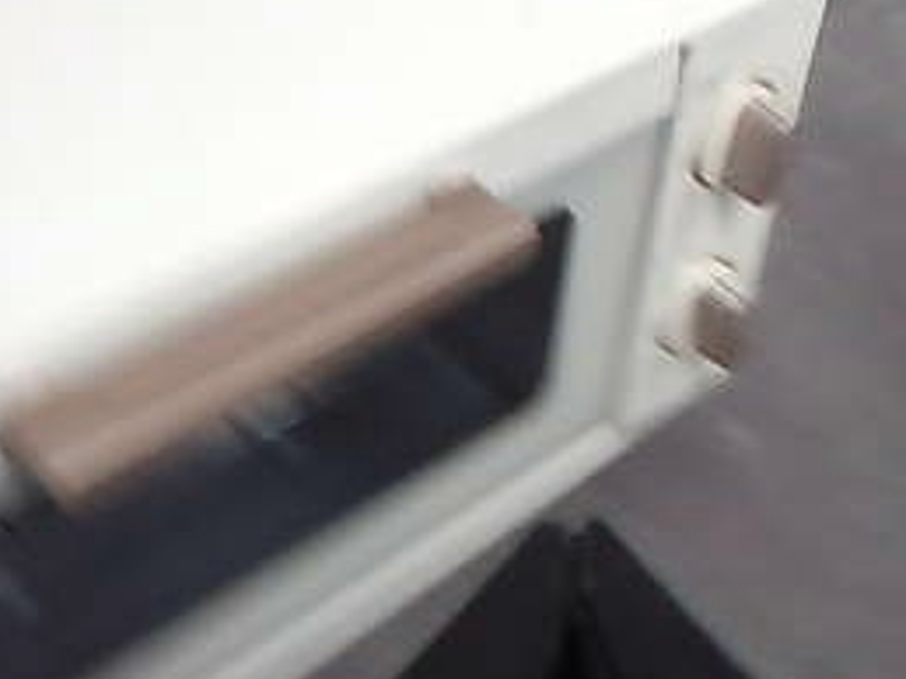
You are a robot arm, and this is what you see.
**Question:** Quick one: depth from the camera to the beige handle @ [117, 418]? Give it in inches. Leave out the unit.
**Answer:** 13.3

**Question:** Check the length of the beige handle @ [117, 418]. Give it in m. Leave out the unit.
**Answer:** 0.133

